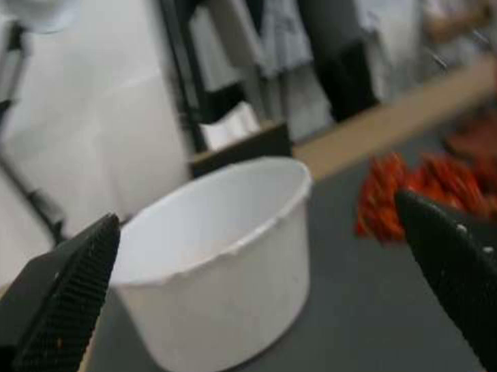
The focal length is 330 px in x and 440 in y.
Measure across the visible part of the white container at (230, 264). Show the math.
Actual span ≈ 17.9 cm
Edges: (132, 319), (306, 222)
Apparent span = √((306 − 132)² + (319 − 222)²) = 199 px
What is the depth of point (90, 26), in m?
0.733
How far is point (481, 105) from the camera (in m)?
0.655
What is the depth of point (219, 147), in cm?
79.0
